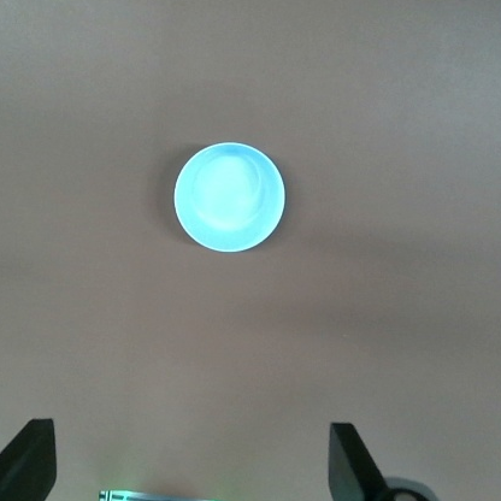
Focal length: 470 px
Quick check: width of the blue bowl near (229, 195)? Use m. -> Approx. 0.122 metres.
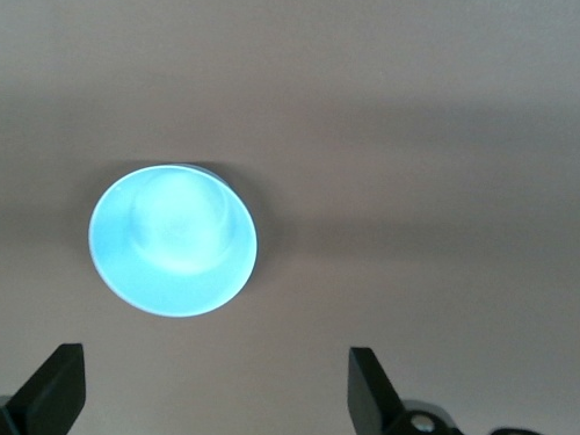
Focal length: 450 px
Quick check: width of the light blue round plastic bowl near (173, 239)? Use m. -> Approx. 0.120 metres.
